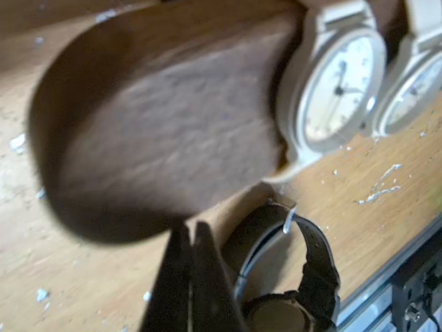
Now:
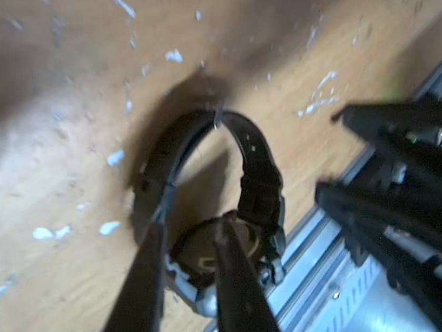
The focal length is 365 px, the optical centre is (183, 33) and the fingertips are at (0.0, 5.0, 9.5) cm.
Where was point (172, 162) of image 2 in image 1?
[246, 255]
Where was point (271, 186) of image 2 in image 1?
[329, 283]
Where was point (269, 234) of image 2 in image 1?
[322, 328]
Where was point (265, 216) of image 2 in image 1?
[320, 310]
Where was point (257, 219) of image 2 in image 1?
[313, 309]
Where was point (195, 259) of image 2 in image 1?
out of view
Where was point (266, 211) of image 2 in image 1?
[322, 305]
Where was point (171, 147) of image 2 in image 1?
[246, 239]
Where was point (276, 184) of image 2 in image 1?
[334, 284]
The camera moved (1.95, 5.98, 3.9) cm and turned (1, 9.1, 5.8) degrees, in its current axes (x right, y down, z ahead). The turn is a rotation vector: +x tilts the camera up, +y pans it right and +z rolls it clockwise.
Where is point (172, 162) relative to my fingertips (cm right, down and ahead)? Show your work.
Match in image 1: (246, 255)
Lens distortion: small, but non-square pixels can throw off triangulation
Estimated depth ≈ 15.8 cm
Right of the camera ≈ -0.4 cm
Down from the camera ≈ 5.2 cm
Offset = (right, down, depth) - fingertips = (-0.4, 5.2, 15.8) - (0.0, 5.0, 9.5) = (-0.4, 0.2, 6.3) cm
Between the fingers? no
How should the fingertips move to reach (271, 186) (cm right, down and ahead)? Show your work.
Match in image 1: (329, 283)
Lens distortion: small, but non-square pixels can throw off triangulation
Estimated depth ≈ 18.1 cm
Right of the camera ≈ 4.4 cm
Down from the camera ≈ 7.1 cm
Offset = (right, down, depth) - fingertips = (4.4, 7.1, 18.1) - (0.0, 5.0, 9.5) = (4.4, 2.1, 8.6) cm
Between the fingers? no
